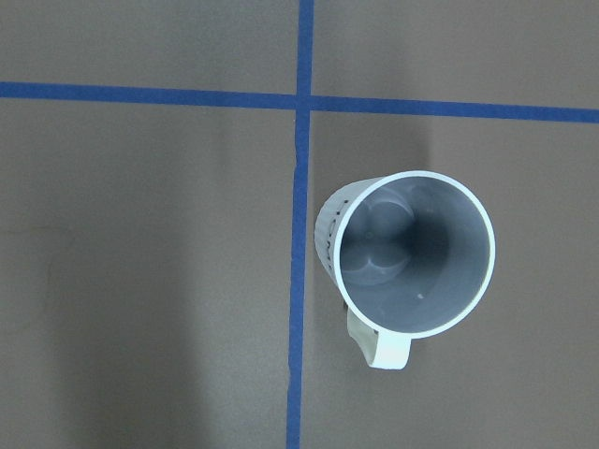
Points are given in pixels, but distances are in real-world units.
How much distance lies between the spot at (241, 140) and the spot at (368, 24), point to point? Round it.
My estimate is 12 centimeters.
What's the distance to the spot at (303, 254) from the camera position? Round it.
Close to 31 centimeters.
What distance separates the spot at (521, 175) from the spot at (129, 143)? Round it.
About 28 centimeters.
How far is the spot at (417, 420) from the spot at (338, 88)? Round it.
Straight line: 25 centimeters.
